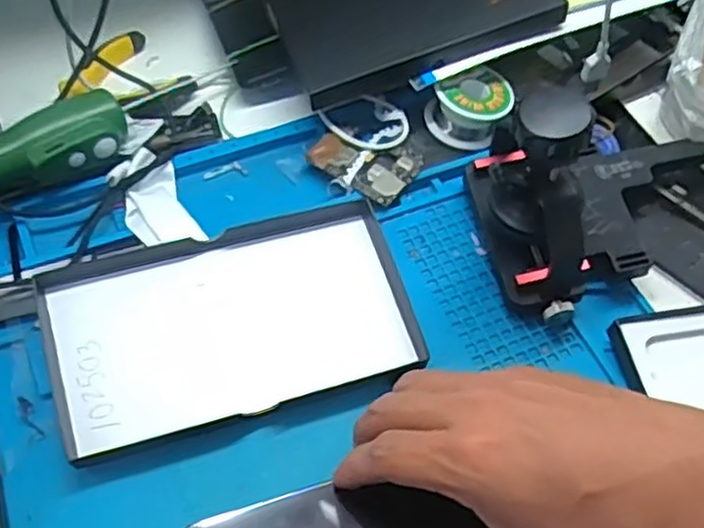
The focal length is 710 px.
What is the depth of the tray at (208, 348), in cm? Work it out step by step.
Opposite edges: (48, 371), (401, 280)
Actual size ≈ 20.6 cm
Apparent size = √((401 - 48)² + (371 - 280)²) = 365 px
Depth = focal length · actual size / apparent size = 710 · 20.6 / 365 = 40.1 cm
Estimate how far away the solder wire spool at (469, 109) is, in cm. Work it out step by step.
Opposite edges: (493, 69), (444, 145)
Actual size ≈ 6.1 cm
Apparent size = √((493 - 444)² + (145 - 69)²) = 90 px
Depth = focal length · actual size / apparent size = 710 · 6.1 / 90 = 48.1 cm
